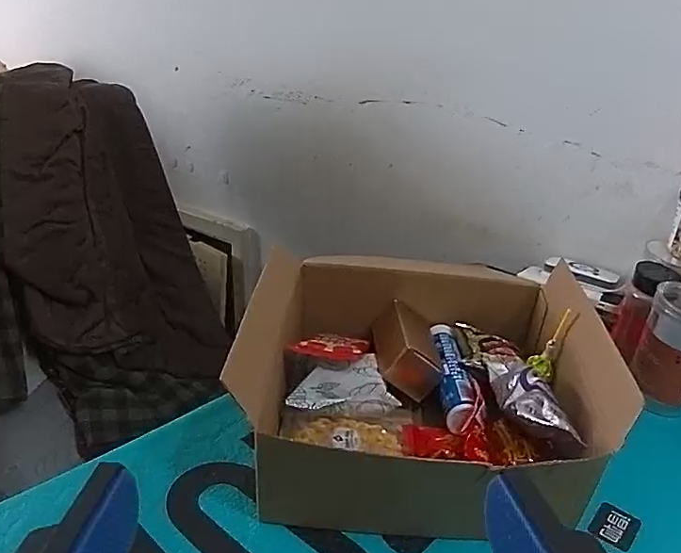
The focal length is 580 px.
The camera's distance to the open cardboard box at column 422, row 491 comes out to 34.1 centimetres.
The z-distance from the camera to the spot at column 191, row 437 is 44.1 centimetres.
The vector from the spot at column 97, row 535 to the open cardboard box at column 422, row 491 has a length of 28.4 centimetres.
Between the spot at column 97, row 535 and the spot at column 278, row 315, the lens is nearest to the spot at column 97, row 535.
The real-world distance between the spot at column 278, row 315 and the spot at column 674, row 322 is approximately 36.0 centimetres.
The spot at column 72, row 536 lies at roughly 8.4 centimetres from the camera.
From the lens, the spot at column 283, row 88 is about 91.3 centimetres away.
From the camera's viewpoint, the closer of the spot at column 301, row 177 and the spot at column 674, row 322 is the spot at column 674, row 322.
